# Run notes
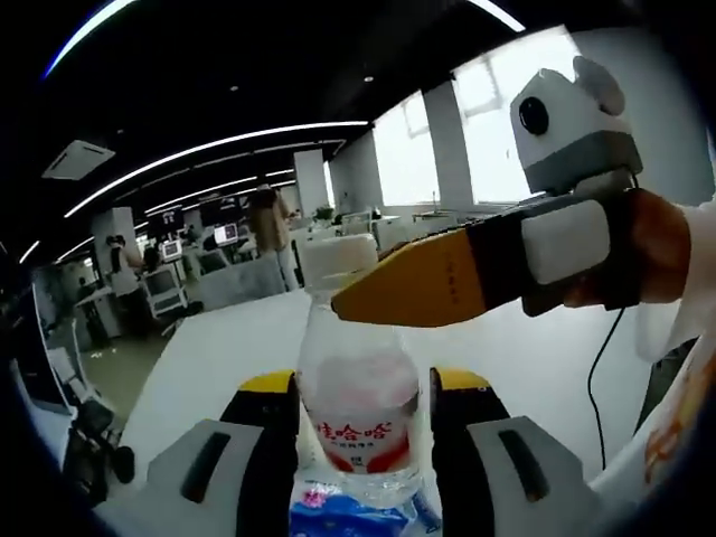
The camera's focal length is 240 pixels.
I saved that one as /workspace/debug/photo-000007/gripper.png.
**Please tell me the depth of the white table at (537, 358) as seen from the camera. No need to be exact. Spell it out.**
Thirty-eight centimetres.

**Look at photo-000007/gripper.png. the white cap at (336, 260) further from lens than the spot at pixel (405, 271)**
Yes.

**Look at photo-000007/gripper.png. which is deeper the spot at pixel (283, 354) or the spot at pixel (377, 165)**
The spot at pixel (377, 165).

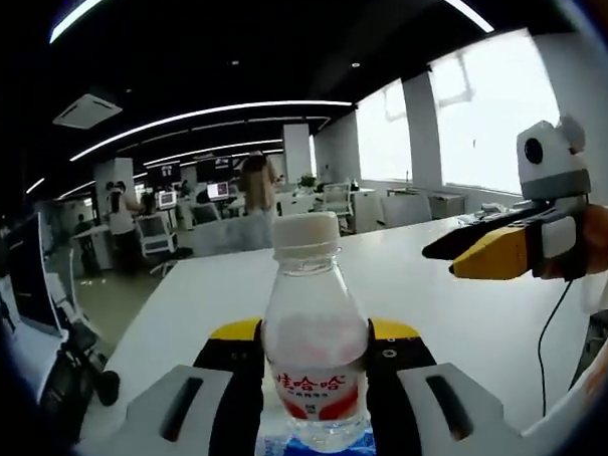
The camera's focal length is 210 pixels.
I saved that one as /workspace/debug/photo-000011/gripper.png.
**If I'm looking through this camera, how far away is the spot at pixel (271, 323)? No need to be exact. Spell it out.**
Nine centimetres.

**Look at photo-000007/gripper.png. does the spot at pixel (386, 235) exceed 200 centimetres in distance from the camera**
Yes.

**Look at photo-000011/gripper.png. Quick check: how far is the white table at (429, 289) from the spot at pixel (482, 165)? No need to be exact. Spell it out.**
Two hundred twenty-one centimetres.

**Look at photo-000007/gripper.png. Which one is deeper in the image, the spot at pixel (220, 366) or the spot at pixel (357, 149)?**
The spot at pixel (357, 149).

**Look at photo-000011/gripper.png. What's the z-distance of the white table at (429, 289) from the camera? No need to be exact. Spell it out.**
Fifty-four centimetres.

